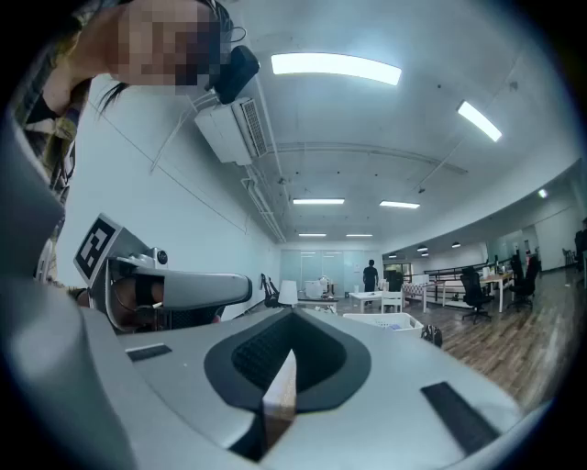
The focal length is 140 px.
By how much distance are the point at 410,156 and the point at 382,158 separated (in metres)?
0.602

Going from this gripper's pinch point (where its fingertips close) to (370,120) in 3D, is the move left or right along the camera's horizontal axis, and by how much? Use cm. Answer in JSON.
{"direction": "right", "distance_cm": 124.9}

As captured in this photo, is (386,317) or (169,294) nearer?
(169,294)

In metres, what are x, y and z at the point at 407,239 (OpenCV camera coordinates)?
(4.351, 0.181, 4.344)

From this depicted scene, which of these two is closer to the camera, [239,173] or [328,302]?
[328,302]

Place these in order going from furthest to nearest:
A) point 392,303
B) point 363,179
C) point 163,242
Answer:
1. point 363,179
2. point 392,303
3. point 163,242

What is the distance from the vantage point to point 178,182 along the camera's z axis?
1338 mm

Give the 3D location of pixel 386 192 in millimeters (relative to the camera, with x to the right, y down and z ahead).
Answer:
(2935, -1313, 3736)

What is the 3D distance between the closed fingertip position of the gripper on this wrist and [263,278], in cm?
342.7

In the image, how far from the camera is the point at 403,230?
4.617 m

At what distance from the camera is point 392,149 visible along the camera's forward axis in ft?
6.681

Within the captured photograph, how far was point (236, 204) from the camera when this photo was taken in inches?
112.77

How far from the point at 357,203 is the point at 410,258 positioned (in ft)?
11.686

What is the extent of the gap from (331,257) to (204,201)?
509.4cm

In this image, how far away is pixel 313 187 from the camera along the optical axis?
3846 millimetres

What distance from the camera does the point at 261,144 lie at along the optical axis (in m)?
1.776

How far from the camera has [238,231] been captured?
3.020 m

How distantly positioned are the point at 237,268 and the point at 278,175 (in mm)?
2474

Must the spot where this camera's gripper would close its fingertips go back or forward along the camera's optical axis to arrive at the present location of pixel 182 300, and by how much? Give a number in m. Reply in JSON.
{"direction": "back", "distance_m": 0.021}

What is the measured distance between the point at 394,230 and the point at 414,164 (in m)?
3.348

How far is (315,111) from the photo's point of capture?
65.01 inches

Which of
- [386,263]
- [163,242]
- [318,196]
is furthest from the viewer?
[386,263]

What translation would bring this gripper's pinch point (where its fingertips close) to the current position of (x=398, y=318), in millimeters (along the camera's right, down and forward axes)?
(574, 396, 459)

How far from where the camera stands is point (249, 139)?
1.663 m

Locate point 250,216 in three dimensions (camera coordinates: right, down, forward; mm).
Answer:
(-1142, -498, 3683)

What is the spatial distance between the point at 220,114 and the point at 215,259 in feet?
6.871

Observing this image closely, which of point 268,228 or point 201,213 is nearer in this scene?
point 201,213
